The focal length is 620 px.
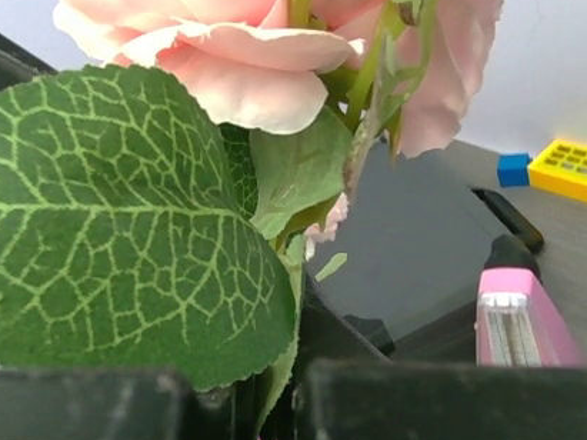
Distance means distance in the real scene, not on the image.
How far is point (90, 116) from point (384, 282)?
0.603 m

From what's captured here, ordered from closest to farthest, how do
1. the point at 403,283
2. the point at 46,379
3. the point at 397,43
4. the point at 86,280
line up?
the point at 46,379
the point at 86,280
the point at 397,43
the point at 403,283

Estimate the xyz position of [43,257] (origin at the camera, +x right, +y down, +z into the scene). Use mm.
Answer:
(-25, 4, 60)

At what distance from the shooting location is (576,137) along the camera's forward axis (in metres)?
0.802

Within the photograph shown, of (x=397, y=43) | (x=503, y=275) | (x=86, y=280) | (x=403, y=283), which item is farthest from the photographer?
(x=403, y=283)

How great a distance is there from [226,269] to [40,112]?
0.094 feet

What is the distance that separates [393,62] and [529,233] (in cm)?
69.2

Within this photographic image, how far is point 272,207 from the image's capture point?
0.329 ft

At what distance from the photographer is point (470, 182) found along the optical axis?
0.887 m

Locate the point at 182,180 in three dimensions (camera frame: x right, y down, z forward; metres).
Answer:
(-0.014, -0.005, 0.076)

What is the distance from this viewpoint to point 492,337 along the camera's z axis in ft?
1.589

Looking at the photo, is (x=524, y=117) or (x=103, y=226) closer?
(x=103, y=226)

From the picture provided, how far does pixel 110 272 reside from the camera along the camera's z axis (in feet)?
0.212

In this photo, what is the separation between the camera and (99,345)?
62mm

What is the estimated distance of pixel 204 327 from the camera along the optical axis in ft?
0.238

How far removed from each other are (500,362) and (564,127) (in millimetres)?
435

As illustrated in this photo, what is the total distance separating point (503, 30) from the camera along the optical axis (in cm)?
78.1

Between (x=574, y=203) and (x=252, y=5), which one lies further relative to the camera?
(x=574, y=203)

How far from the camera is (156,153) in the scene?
0.073m

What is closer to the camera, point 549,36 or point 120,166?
point 120,166

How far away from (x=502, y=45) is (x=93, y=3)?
791 millimetres

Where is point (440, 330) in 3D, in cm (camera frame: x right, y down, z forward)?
(14.3, 10.8, 61.0)

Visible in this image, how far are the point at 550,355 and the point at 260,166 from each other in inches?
17.57
